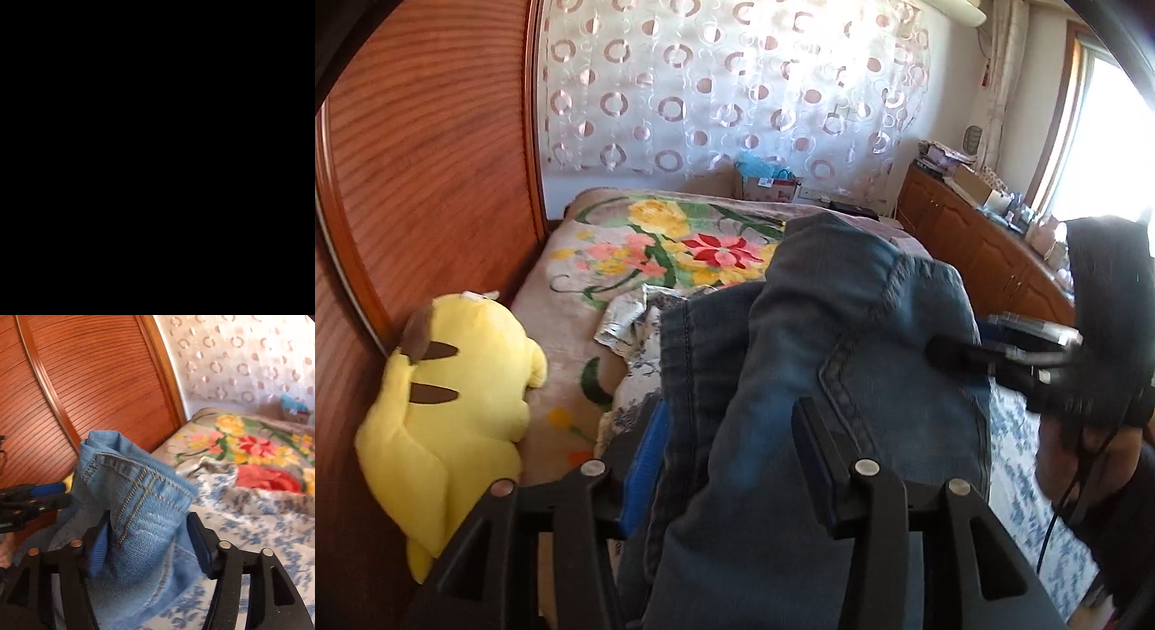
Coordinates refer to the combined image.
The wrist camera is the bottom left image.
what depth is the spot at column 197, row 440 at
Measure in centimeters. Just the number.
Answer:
84.1
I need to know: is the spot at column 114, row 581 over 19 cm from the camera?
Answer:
No.
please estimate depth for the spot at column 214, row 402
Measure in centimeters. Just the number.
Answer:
168.8
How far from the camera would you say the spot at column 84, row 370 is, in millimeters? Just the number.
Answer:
540
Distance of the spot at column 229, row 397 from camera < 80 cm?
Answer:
No.
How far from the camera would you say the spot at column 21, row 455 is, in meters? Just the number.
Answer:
0.458
